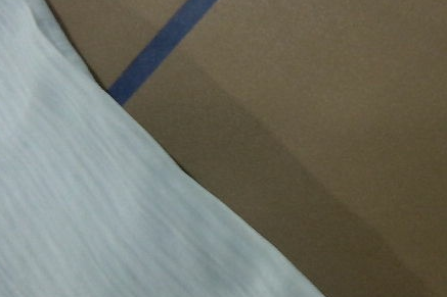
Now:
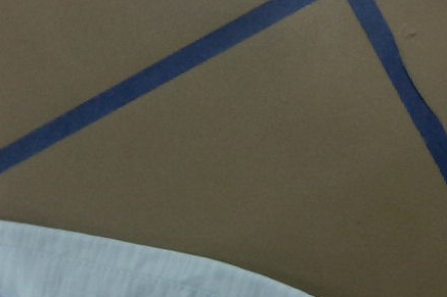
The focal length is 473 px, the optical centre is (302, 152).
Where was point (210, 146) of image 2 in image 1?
[282, 50]
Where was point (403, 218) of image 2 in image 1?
out of view
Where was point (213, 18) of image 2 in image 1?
out of view
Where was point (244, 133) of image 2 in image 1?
[314, 23]
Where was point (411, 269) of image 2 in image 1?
out of view
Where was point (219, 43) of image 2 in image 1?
out of view
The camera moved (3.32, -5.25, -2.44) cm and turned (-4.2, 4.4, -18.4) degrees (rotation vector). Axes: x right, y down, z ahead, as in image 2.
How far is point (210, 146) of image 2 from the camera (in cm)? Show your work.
In image 1: (282, 50)
Lens distortion: small
Corrected for the turn = (282, 50) rotated by (4.2, -4.4, 18.4) degrees = (285, 6)
Disparity in y = 6 - 146 = -140 px
Pixels from centre = 6 - 152 = -146 px
Depth = (focal length × move down - pixels from centre × move ahead) / disparity = (473 × (-5.25) - (-146) × (-2.44)) / (-140) = (-2483.25 - 356.24) / (-140) = -2839.49 / (-140) = 20.3 cm
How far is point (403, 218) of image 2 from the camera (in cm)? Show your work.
In image 1: out of view, so can't triangulate
Depth by eye ≈ 19.3 cm
